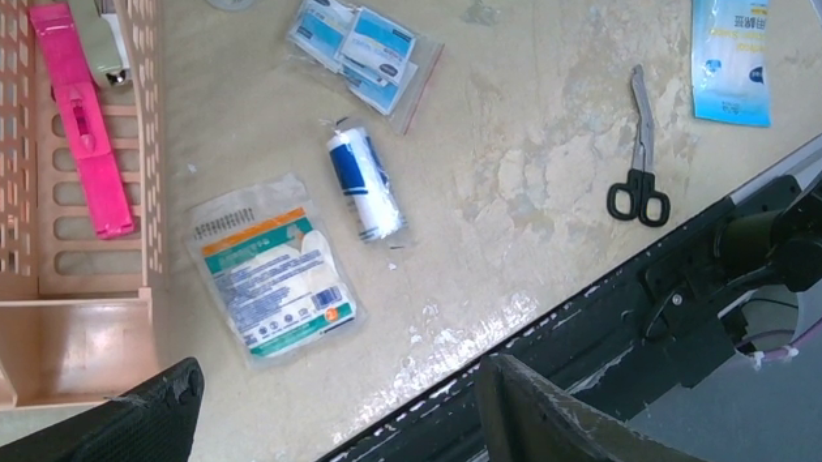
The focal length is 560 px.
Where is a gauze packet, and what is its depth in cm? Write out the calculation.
Pixel: (269, 268)
Edge pixels: (234, 191), (304, 343)
Apparent size = sqrt((304 - 234)^2 + (343 - 191)^2) = 167 px
Physical size ≈ 12.1 cm
Depth = focal length * physical size / apparent size = 560 * 12.1 / 167 = 40.6 cm
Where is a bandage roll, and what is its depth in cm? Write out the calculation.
Pixel: (364, 183)
Edge pixels: (342, 131), (387, 235)
Apparent size = sqrt((387 - 342)^2 + (235 - 131)^2) = 113 px
Physical size ≈ 8.2 cm
Depth = focal length * physical size / apparent size = 560 * 8.2 / 113 = 40.6 cm
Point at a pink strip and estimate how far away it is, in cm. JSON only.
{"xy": [86, 124], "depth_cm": 37.0}
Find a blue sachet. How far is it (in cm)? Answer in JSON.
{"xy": [728, 39], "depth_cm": 52.3}
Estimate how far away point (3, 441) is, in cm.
36.2
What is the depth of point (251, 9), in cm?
42.2
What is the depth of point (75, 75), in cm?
37.0
